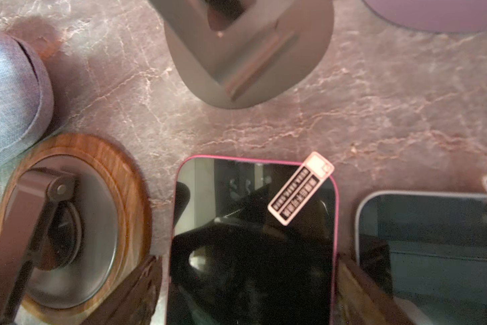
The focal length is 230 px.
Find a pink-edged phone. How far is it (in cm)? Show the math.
Location: (252, 250)
Edge pixels: (171, 249), (333, 258)
Apparent size = sqrt((333 - 171)**2 + (258 - 249)**2) = 162 px
True size ~ 7.3 cm
Distance = focal length * true size / apparent size = 230 * 7.3 / 162 = 10.4 cm
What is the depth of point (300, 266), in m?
0.095
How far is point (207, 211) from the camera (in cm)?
10.6
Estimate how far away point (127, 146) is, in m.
0.122
